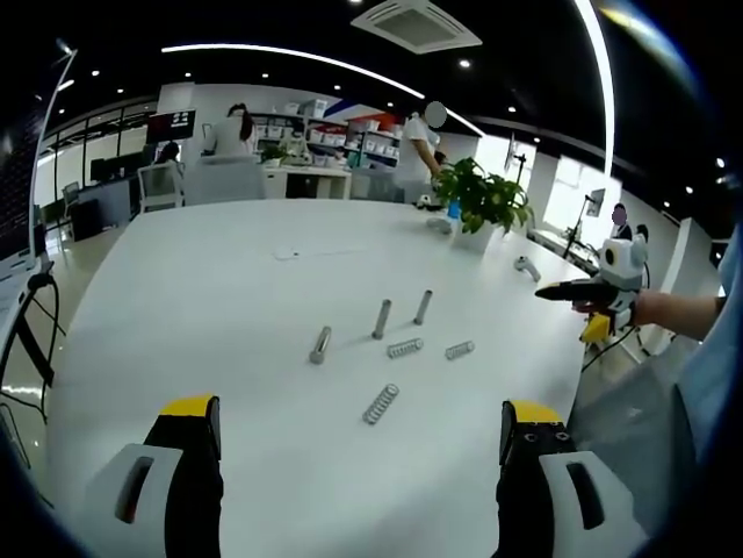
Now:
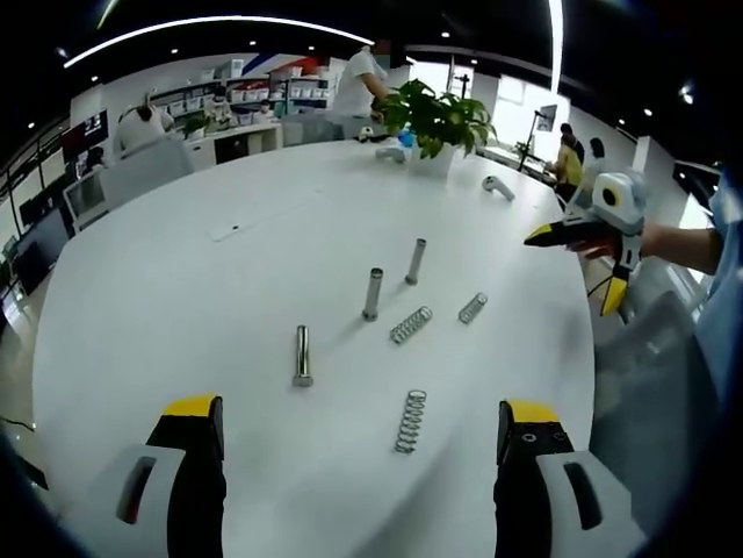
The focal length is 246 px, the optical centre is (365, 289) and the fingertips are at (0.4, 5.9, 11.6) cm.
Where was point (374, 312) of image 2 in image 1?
[380, 333]
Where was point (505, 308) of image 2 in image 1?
[492, 357]
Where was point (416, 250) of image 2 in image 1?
[424, 298]
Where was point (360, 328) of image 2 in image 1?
[366, 341]
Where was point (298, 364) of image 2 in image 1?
[318, 346]
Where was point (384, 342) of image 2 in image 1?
[381, 354]
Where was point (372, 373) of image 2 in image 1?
[365, 370]
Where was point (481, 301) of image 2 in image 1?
[469, 348]
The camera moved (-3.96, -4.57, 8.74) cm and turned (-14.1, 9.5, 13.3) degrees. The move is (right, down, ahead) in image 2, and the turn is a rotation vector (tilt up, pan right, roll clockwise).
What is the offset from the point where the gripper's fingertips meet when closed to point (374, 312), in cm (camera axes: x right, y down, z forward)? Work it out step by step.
In image 1: (380, 333)
Lens distortion: small
Corrected for the turn = (380, 333) rotated by (14.1, -9.5, -13.3) degrees = (342, 273)
Parallax in y = 273 - 312 = -39 px
Pixels from centre = 273 - 289 = -16 px
Depth = (focal length * move down - pixels from centre * move ahead) / parallax = (246 * (-4.57) - (-16) * 8.74) / (-39) = (-1124.22 - (-139.84)) / (-39) = -984.38 / (-39) = 25.2 cm
Right of the camera = (x - centre x) * depth / focal length = (374 - 365) * 25.2 / 246 = 0.9 cm
Down from the camera = (y - centre y) * depth / focal length = (312 - 289) * 25.2 / 246 = 2.4 cm
Offset = (right, down, depth) - fingertips = (0.9, 2.4, 25.2) - (0.4, 5.9, 11.6) = (0.5, -3.5, 13.6) cm
Between the fingers? no
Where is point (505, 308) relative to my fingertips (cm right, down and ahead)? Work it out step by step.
In image 1: (492, 357)
Lens distortion: noticeable, but triangulation still works here
Corrected for the turn = (492, 357) rotated by (14.1, -9.5, -13.3) degrees = (446, 269)
Parallax in x = 446 - 505 = -59 px
Pixels from centre = 446 - 365 = 81 px
Depth = (focal length * move right - pixels from centre * move ahead) / parallax = (246 * (-3.96) - 81 * 8.74) / (-59) = (-974.16 - 707.94) / (-59) = -1682.1 / (-59) = 28.5 cm
Right of the camera: about 18.4 cm
Down from the camera: about 2.5 cm
Offset = (right, down, depth) - fingertips = (18.4, 2.5, 28.5) - (0.4, 5.9, 11.6) = (18.0, -3.4, 16.9) cm
Between the fingers? no
